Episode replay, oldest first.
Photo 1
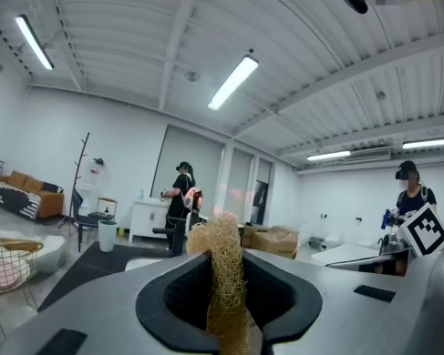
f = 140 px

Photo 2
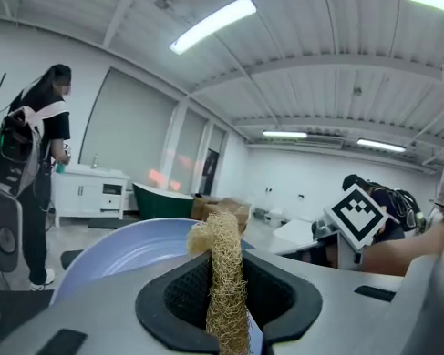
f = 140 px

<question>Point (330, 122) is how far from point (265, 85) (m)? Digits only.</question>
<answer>1.66</answer>
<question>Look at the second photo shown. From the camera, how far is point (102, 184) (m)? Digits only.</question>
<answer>1.55</answer>
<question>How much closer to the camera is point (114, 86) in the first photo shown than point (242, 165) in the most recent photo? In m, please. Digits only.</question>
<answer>2.90</answer>
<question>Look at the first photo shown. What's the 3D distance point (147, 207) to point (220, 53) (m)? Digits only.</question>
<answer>2.62</answer>
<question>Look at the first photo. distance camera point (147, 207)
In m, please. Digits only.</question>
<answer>2.20</answer>
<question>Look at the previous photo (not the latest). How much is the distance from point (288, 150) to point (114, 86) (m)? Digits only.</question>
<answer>4.74</answer>
